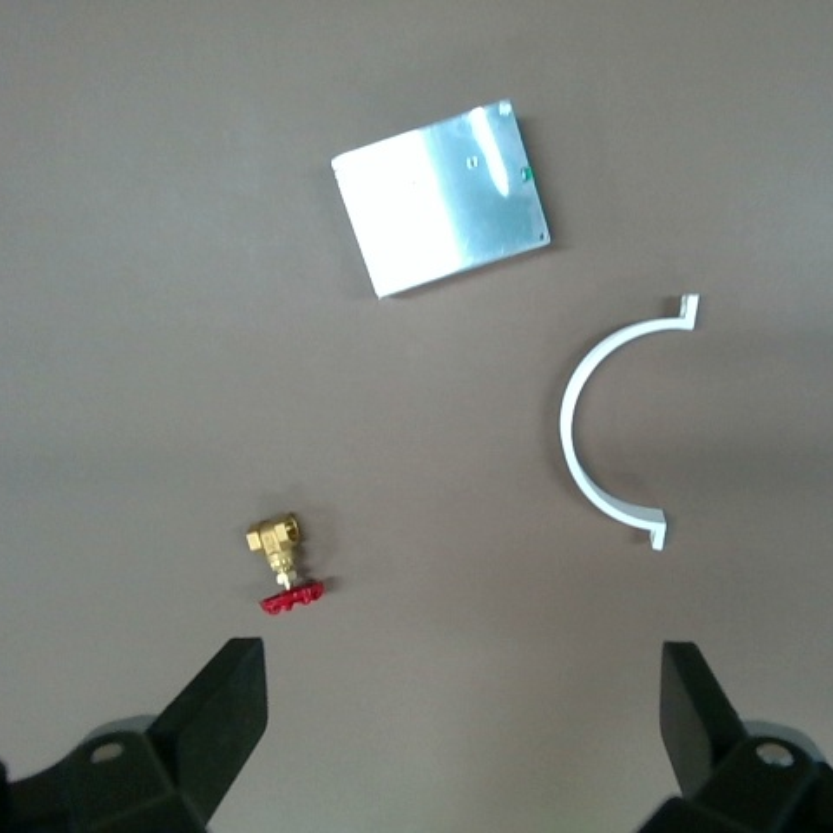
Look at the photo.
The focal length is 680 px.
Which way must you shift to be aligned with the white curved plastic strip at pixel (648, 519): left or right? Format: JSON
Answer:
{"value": "right"}
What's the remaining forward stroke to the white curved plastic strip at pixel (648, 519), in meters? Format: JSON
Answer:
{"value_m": 0.364}
